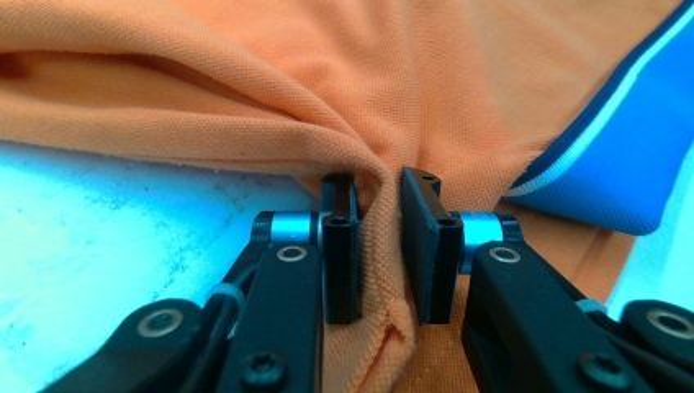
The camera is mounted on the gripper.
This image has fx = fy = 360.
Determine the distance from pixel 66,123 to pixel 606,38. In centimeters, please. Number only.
23.7
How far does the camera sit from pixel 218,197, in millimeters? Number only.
101
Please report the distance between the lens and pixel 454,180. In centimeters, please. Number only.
11.3
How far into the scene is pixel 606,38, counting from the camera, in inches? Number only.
7.2
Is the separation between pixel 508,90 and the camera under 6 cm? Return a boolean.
false
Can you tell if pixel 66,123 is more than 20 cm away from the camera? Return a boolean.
false
